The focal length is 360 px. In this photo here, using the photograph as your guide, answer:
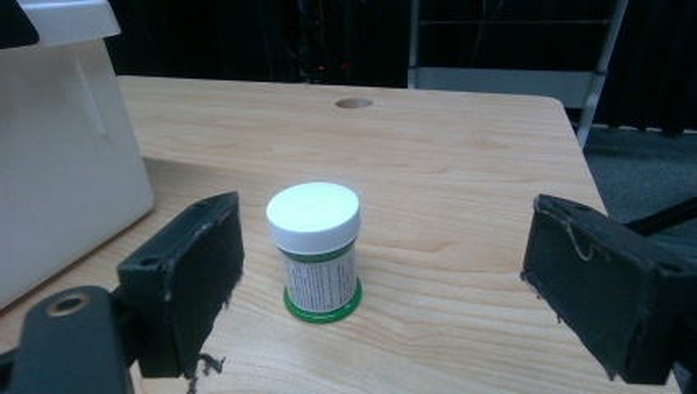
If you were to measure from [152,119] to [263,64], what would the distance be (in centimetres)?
172.3

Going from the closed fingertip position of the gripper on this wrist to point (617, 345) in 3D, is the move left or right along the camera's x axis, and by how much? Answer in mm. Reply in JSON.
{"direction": "right", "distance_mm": 42}

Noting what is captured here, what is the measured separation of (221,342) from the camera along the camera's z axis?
16.1cm

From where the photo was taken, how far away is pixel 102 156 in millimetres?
211

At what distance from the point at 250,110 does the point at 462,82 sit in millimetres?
1340

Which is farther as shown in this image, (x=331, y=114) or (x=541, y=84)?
(x=541, y=84)

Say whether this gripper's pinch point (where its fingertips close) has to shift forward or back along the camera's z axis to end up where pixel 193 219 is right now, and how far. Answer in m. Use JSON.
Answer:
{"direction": "back", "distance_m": 0.032}

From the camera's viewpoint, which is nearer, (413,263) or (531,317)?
(531,317)

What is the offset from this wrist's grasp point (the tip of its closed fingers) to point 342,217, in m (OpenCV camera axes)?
(-0.011, 0.002, 0.035)

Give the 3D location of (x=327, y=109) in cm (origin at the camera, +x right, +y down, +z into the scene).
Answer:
(-2.5, -11.1, 45.3)

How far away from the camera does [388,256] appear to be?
207mm

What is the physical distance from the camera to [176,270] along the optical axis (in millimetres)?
65

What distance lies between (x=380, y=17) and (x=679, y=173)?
1599mm

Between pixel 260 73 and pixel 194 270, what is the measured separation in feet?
7.096

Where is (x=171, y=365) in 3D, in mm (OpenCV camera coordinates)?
(-33, 31, 66)

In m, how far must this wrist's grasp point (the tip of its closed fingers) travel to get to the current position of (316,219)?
0.041

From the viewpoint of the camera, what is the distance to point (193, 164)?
32.8 cm

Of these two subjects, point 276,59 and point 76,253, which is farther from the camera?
point 276,59

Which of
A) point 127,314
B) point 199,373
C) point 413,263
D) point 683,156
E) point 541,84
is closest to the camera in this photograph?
point 127,314

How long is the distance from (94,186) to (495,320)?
232 millimetres

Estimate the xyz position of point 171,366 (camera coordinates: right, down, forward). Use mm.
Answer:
(-33, 32, 66)

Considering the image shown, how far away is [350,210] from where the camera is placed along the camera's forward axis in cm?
15.1

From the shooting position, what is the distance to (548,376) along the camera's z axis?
0.141 m

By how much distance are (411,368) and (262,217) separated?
14.4 centimetres

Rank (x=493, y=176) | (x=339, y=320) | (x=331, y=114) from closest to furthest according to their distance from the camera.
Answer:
(x=339, y=320), (x=493, y=176), (x=331, y=114)

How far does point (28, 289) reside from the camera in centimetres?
18.7

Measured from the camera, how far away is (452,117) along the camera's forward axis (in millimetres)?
411
